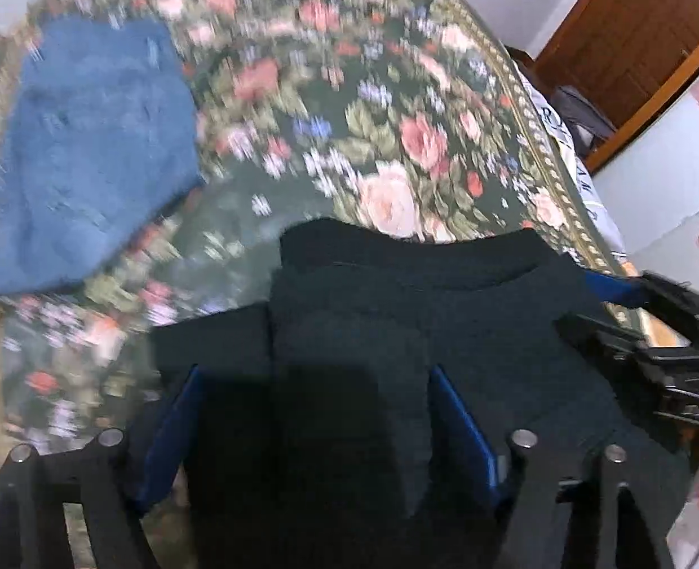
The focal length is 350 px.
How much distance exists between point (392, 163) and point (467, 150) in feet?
0.43

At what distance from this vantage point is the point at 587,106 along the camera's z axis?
50.52 inches

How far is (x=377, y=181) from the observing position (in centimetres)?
21.2

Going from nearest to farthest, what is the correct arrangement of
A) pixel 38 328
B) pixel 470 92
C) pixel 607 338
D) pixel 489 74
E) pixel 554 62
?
pixel 607 338 < pixel 38 328 < pixel 470 92 < pixel 489 74 < pixel 554 62

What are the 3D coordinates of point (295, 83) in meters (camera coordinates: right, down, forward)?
(-0.036, -0.141, 0.212)

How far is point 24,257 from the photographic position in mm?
184

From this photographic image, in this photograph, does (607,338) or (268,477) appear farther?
(607,338)

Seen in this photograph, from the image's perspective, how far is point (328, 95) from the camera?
222mm

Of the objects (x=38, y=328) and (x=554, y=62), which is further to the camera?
(x=554, y=62)

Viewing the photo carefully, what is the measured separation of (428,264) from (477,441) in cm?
10.6

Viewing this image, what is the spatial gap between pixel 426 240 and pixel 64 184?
0.31 metres

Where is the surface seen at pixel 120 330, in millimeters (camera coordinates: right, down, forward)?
(-132, 28, 168)

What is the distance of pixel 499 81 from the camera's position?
39.0 centimetres

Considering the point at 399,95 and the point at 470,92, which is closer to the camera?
the point at 399,95

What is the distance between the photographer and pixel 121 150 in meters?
0.25

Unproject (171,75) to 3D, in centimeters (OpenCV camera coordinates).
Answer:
(-18.7, -22.6, 28.8)

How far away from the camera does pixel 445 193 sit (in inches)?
10.48

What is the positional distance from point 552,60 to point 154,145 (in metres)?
2.37

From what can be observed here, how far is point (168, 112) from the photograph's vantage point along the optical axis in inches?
10.84

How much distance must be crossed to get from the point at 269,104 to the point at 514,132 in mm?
340

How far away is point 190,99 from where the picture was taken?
28.5 centimetres

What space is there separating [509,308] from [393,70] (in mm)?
227

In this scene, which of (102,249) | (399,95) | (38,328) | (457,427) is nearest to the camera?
(457,427)
